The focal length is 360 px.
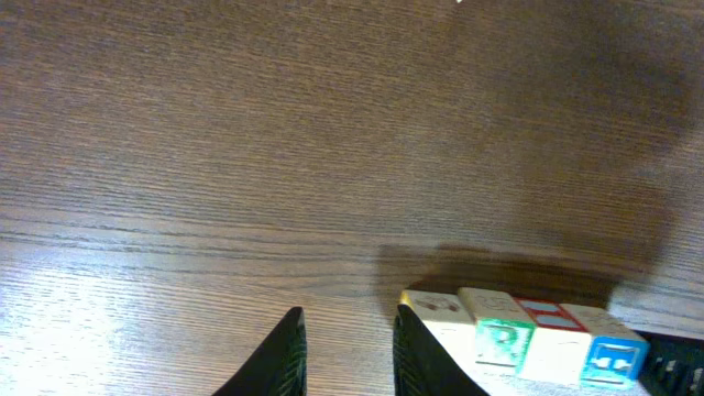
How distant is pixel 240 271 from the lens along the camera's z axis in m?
0.19

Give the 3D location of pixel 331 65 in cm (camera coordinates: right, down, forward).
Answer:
(-1.0, -6.3, 16.9)

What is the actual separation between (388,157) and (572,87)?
9.8cm

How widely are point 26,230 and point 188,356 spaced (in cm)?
10.7

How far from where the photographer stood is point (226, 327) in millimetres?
200

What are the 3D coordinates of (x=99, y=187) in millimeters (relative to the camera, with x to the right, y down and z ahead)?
(-127, -6, 178)

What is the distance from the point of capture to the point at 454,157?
0.598 ft

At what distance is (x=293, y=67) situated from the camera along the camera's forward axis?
0.553 feet

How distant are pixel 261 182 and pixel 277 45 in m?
0.07

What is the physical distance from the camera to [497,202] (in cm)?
18.9

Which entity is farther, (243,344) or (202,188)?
(243,344)

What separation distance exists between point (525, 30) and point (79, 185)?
23.2 centimetres

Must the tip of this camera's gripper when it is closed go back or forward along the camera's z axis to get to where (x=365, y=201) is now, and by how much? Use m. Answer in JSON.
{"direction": "forward", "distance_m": 0.091}

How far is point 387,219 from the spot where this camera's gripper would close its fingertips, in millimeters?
98

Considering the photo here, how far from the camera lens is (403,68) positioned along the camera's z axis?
0.17m

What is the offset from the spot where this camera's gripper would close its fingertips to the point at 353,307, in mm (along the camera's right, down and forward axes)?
(1, 27, 105)

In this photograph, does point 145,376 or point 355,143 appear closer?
point 355,143

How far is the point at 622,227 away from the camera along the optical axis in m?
0.20

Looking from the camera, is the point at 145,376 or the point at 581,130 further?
the point at 145,376

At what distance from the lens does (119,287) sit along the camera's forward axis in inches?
7.53

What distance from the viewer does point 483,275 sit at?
0.20 m

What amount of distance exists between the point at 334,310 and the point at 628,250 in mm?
169

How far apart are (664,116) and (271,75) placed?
201mm

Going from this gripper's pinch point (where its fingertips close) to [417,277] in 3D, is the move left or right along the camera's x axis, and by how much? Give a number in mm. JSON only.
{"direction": "right", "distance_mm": 37}

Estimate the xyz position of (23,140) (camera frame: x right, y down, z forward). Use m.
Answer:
(-0.159, -0.028, 0.171)
